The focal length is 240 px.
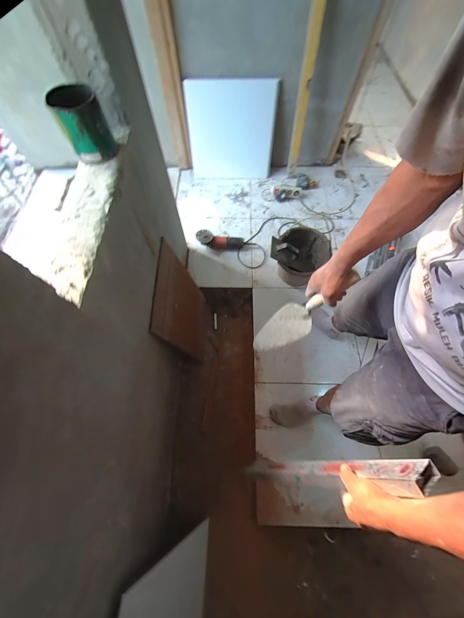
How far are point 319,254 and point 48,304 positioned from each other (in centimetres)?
119.3

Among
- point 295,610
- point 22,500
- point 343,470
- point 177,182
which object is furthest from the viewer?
point 177,182

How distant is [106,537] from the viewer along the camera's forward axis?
479 mm

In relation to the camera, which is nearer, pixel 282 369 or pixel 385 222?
pixel 385 222

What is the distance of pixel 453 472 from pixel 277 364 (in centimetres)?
75.0

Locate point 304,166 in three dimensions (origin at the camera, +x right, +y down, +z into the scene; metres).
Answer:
(0.514, -1.014, 1.699)

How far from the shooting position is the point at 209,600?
0.804 meters

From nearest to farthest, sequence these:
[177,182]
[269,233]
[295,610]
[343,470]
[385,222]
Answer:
[385,222] → [343,470] → [295,610] → [269,233] → [177,182]

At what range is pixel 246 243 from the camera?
142.3cm

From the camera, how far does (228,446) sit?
1026 millimetres

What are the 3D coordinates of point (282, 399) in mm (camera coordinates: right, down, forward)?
(226, 402, 1061)

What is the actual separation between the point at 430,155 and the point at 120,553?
0.915 metres

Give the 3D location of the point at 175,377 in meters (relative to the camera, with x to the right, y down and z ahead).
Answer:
(-0.263, 0.319, 1.118)

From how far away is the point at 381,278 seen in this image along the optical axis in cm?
58.6

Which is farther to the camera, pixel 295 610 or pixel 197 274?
pixel 197 274

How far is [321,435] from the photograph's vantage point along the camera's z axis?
3.322ft

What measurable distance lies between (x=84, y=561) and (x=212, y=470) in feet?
2.081

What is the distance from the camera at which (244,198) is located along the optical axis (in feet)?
5.360

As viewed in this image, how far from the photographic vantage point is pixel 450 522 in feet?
0.895

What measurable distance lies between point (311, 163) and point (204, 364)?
158.7cm

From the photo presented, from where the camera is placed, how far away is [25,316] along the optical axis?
29.1 centimetres

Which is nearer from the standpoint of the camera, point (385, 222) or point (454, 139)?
point (454, 139)

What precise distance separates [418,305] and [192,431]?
3.268ft
